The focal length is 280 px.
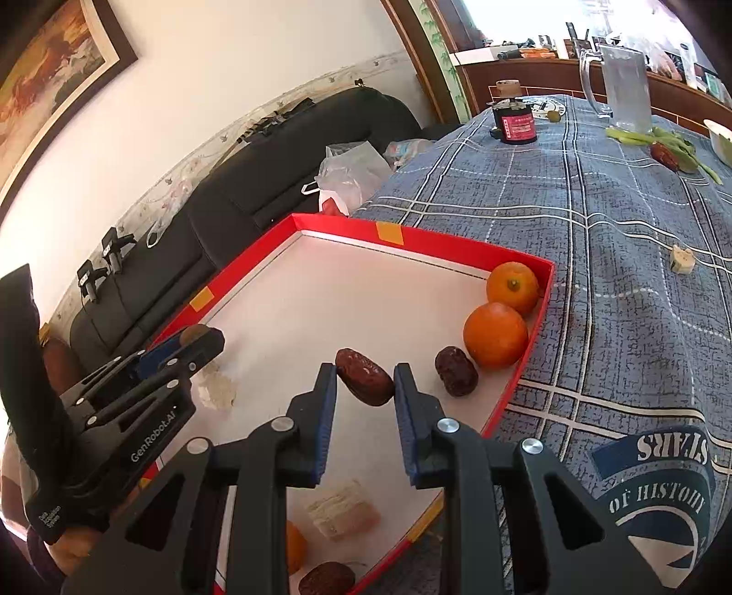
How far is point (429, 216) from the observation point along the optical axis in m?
0.248

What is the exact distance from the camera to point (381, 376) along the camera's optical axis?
115mm

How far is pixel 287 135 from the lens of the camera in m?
0.909

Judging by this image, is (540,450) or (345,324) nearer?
(540,450)

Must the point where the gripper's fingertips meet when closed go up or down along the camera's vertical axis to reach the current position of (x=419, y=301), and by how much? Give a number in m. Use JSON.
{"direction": "up", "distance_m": 0.037}

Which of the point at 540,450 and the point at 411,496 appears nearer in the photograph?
the point at 540,450

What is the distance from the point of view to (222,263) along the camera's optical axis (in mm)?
880

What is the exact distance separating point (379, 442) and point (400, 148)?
0.966 m

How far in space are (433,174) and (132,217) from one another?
1.197 metres

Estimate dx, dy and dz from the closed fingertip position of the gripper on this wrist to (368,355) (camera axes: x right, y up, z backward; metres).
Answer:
(0.003, 0.005, -0.036)

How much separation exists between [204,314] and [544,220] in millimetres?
317

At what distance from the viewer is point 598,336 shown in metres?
0.113

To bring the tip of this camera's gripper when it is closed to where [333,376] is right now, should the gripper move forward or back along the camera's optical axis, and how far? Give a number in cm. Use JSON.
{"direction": "back", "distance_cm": 2.3}

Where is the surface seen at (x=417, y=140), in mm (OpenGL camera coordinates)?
(187, 552, -832)

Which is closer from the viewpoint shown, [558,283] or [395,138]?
[558,283]

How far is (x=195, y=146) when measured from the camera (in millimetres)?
887

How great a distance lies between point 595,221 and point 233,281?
33.3 cm

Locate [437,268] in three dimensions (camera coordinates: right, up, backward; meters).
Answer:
(0.052, 0.024, -0.191)

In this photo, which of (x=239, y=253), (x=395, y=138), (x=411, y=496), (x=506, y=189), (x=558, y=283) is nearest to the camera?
(x=411, y=496)

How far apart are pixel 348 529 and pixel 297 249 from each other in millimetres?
251

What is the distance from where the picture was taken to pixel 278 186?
91.9 cm

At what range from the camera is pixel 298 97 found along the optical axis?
100.7 centimetres

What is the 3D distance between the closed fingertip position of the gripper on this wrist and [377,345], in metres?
0.041

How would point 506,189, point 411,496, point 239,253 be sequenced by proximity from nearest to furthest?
point 411,496 < point 506,189 < point 239,253

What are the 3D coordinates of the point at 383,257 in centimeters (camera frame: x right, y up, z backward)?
(1.7, 3.6, -22.2)

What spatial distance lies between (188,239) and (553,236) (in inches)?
39.62

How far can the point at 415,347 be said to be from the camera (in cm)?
15.7
